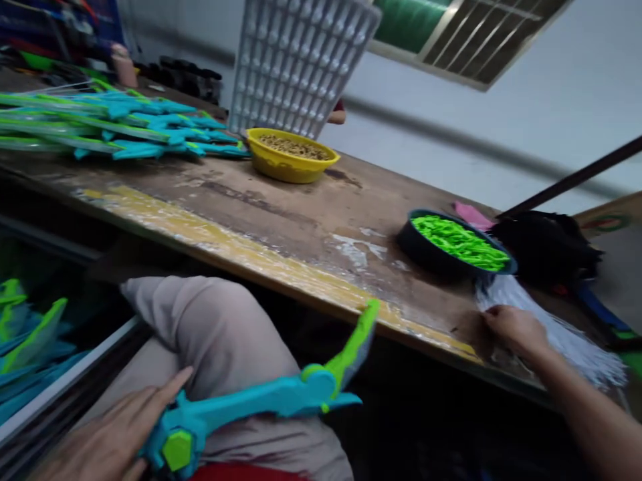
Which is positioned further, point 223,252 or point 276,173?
point 276,173

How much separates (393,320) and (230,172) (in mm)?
655

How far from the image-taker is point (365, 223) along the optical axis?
2.114ft

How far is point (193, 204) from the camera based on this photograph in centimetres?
43.5

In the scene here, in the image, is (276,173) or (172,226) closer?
(172,226)

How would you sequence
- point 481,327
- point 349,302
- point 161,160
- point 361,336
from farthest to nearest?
point 161,160
point 481,327
point 349,302
point 361,336

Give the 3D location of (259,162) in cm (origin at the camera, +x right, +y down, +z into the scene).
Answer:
(-19.4, -32.5, 62.8)

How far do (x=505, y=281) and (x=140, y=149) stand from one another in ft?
3.258

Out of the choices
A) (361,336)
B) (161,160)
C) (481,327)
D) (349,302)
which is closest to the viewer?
(361,336)

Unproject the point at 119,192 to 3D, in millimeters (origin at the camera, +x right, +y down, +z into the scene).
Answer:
(-412, -131, 381)

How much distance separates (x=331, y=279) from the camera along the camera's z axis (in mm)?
410

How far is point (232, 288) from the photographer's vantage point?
1.108 feet

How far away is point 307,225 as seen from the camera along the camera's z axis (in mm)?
528

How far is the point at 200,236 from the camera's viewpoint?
14.74 inches

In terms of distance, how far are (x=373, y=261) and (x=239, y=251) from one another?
31.0 centimetres

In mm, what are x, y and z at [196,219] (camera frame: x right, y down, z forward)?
(-256, -57, 401)

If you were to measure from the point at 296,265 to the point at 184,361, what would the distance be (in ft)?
0.846

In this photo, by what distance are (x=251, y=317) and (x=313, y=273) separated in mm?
151

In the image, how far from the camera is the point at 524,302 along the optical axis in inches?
21.77

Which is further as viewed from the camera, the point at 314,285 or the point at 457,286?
the point at 457,286

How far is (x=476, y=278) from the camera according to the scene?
0.613 metres

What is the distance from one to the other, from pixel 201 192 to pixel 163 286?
11.87 inches

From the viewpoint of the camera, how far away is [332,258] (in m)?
0.461
